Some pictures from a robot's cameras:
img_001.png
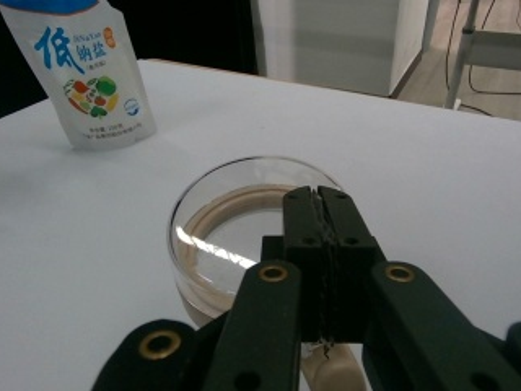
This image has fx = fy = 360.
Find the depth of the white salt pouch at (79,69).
The white salt pouch at (79,69) sits about 35.5 cm away.
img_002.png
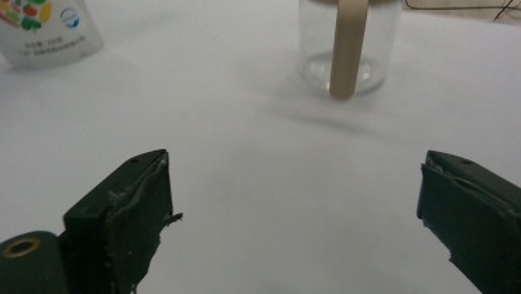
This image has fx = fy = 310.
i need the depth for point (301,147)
Looks like 22.4 cm.
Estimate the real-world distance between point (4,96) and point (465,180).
About 37.6 cm.
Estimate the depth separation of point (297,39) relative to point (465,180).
25.8 cm, approximately.
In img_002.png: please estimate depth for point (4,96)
It's about 29.9 cm away.
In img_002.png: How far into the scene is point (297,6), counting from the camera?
39.2 cm or so.
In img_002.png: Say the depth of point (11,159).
Roughly 23.8 cm.
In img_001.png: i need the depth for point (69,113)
That's 38.7 cm.
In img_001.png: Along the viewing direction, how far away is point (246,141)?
Roughly 39.9 cm.
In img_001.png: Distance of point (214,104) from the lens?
The camera is 47.7 cm from point (214,104).
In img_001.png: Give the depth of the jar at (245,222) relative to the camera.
Roughly 16.7 cm from the viewpoint.
